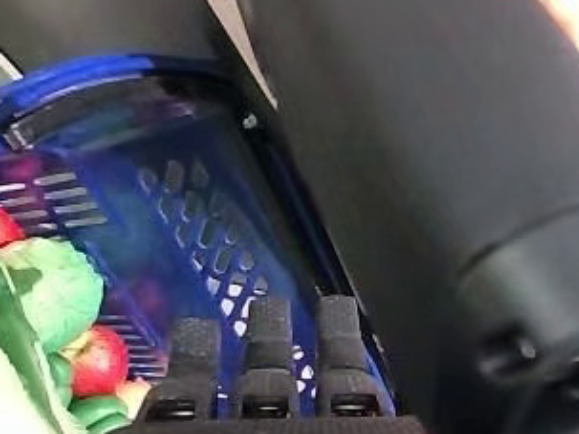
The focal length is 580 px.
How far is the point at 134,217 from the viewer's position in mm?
459

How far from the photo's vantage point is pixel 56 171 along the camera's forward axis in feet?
1.487

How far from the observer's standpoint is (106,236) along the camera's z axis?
0.481 m

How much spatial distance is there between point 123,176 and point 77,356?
172 millimetres

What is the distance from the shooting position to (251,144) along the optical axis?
0.363 meters

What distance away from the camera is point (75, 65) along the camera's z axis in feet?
0.923

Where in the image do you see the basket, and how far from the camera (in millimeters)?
[207, 194], 411 millimeters

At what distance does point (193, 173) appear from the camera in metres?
0.403

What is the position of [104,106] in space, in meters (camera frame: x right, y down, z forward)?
(-0.091, -0.055, 0.297)

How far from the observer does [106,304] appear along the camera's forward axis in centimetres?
51.8

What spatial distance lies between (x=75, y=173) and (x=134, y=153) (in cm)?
6.5

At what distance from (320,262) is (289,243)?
0.026 metres

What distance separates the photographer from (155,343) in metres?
0.535

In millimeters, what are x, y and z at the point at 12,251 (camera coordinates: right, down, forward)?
(-209, 26, 451)
